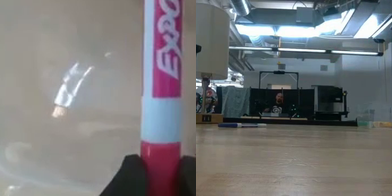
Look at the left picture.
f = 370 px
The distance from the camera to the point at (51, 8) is 14 cm.
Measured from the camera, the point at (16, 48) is 16 cm away.
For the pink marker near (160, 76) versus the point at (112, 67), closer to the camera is the pink marker near (160, 76).
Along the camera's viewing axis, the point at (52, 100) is 17 cm out.
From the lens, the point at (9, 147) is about 20 cm away.
